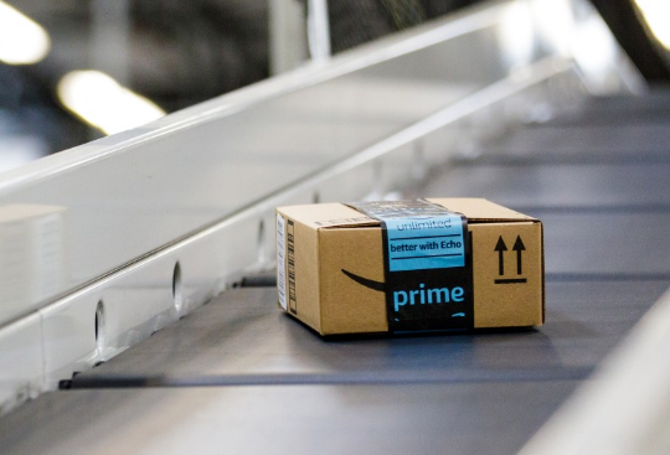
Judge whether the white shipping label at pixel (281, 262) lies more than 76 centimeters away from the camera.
yes
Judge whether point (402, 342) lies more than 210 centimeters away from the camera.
no
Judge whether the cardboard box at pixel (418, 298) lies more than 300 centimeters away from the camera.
no
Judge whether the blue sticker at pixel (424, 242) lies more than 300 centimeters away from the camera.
no
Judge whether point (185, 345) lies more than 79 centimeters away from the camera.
yes
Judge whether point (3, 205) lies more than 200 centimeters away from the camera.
no
